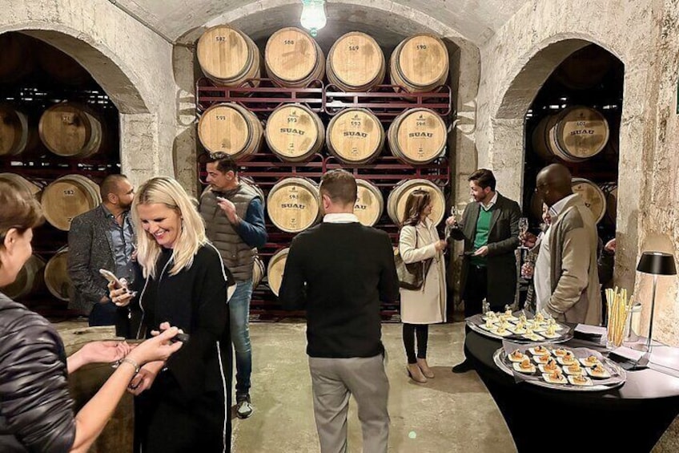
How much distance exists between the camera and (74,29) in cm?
376

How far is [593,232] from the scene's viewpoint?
2857 mm

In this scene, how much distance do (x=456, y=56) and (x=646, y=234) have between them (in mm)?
3916

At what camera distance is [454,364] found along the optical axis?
4426 mm

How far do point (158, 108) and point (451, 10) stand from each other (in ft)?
10.8

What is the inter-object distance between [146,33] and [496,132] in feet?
12.4

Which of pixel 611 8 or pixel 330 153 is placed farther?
pixel 330 153

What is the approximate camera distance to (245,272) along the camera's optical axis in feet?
11.8

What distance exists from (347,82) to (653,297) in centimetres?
388

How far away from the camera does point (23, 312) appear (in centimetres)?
103

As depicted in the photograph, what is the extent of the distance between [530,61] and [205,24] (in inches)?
145

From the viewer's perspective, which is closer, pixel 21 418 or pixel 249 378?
pixel 21 418

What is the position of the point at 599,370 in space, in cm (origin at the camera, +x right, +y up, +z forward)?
(110, -61, 208)

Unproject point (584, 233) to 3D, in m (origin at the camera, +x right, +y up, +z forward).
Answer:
(1.38, -0.04, 2.77)

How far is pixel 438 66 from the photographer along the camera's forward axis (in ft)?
17.5

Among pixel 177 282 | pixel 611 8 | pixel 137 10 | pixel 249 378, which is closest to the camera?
pixel 177 282

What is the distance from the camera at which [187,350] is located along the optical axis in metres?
1.81

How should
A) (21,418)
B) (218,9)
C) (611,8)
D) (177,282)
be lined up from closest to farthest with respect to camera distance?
(21,418)
(177,282)
(611,8)
(218,9)

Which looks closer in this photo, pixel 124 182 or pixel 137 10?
pixel 124 182

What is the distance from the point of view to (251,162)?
5.61 meters

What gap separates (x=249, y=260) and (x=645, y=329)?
8.29 ft

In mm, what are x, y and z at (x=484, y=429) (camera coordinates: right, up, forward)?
(972, -1362, 3309)

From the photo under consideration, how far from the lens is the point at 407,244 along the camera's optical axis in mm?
3779
